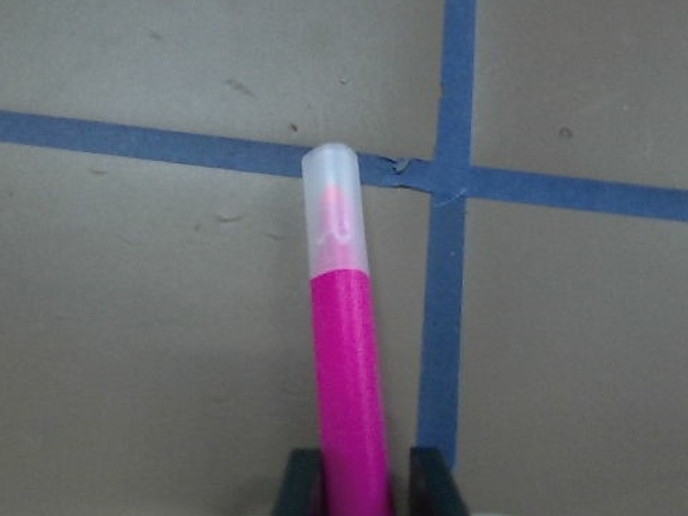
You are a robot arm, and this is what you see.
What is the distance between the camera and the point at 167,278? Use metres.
0.172 m

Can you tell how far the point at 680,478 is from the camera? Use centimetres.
16.2 cm

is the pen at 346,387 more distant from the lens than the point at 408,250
no

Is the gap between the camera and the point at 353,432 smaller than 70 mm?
no

